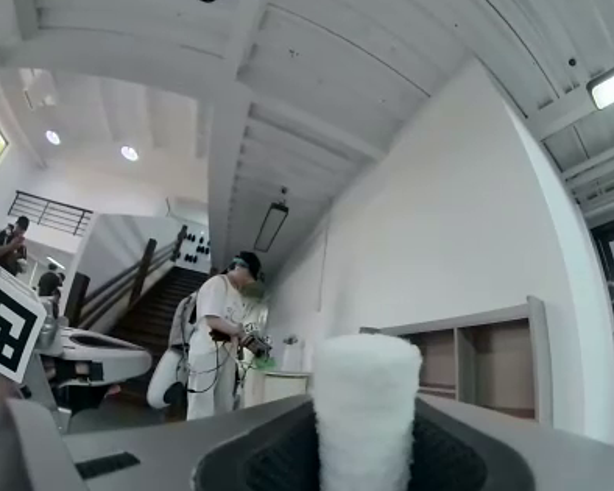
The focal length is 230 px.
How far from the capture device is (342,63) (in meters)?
1.424

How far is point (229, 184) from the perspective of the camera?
2.628 metres

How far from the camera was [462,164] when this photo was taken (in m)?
0.982

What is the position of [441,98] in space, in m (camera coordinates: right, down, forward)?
(0.832, -1.016, 1.289)

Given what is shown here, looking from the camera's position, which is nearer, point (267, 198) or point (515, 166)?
point (515, 166)

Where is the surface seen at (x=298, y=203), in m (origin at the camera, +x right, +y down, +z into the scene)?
(-0.112, -0.515, 2.933)

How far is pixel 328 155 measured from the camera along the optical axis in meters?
2.210

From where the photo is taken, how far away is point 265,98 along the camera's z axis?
5.228 ft

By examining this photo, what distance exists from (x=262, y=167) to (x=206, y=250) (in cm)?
603.8

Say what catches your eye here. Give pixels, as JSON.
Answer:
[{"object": "small white fuzzy roll", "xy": [366, 426]}]

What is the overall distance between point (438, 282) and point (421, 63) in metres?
1.458

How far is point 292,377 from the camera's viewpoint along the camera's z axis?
1443 millimetres

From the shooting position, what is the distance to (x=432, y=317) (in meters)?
0.894

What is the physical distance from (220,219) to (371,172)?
216.7cm

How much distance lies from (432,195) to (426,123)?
62.8 cm

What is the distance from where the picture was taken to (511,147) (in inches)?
28.24

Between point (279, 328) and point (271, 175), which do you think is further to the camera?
point (279, 328)

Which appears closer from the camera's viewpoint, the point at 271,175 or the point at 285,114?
the point at 285,114
